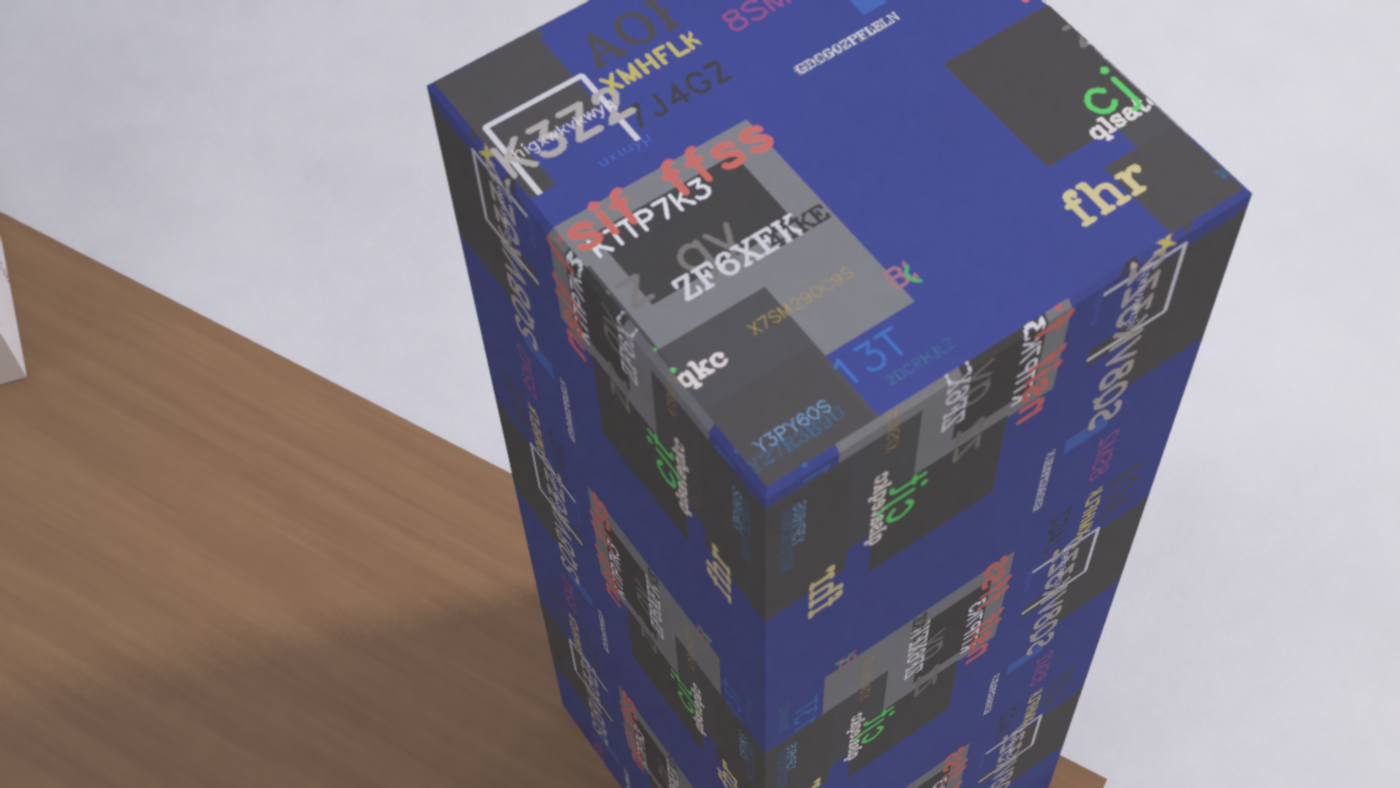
Looking at this photo, is the box at pixel (829, 370) or point (1098, 663) farther from where the picture was taken? Return JSON.
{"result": "point (1098, 663)"}

Quick one: depth of point (871, 611)? I need it in cm. Round it. Return JSON.
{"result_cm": 26}

What depth would a depth sensor at the camera report for point (487, 512)? I need it in cm. Round it. Return JSON.
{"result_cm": 43}

how far away is point (1098, 663) from point (487, 512)
I need it in cm. Round it. Return JSON.
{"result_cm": 14}

Tell me the distance from the viewpoint to point (587, 458). I need it in cm. Round it. Return JSON.
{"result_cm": 27}

Distance, the box at pixel (829, 370) to point (587, 458)? I need it in cm. Round it. Return JSON.
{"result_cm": 6}

What distance separates point (968, 691) from the camera? I need it in cm. Round it. Return JSON.
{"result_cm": 31}

